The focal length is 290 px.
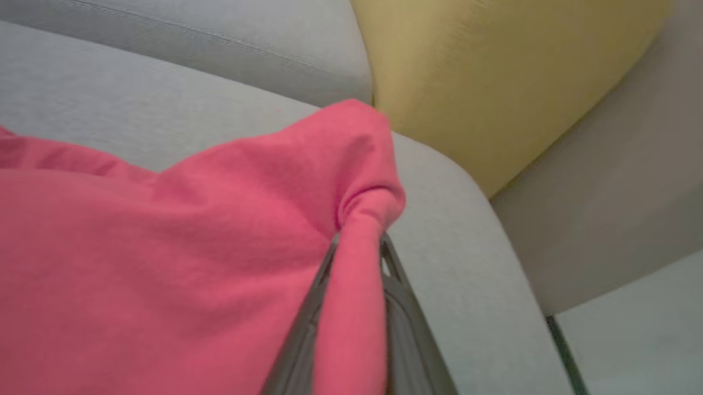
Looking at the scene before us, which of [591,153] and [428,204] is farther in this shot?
[591,153]

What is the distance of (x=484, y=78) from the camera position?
42.5cm

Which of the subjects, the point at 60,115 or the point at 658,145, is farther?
the point at 658,145

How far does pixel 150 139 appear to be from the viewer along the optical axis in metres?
0.215

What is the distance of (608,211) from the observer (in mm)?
440

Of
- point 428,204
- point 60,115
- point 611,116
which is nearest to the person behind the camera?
point 60,115

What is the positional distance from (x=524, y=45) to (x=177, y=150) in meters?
0.434

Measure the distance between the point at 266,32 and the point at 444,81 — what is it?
0.285m

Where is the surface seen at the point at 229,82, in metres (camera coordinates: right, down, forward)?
(-0.131, -0.123, 0.323)

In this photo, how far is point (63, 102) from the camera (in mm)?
209

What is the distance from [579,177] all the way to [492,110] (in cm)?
19.5

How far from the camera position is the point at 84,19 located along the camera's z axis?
373mm

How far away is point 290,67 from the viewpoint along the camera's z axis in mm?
468

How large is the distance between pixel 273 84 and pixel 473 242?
0.372 m

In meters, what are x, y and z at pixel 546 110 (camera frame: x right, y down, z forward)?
(0.315, -0.141, 0.469)

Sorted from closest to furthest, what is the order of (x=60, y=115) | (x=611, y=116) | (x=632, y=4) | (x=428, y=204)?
(x=60, y=115), (x=428, y=204), (x=632, y=4), (x=611, y=116)

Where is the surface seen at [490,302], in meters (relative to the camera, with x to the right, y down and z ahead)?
(0.120, 0.090, 0.243)

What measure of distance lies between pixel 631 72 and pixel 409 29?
0.353 meters

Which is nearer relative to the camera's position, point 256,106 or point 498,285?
point 498,285

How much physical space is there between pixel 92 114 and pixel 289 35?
356mm

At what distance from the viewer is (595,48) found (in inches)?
15.79

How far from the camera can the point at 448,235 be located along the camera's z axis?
0.279 metres

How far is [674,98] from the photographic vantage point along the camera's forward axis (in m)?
0.382
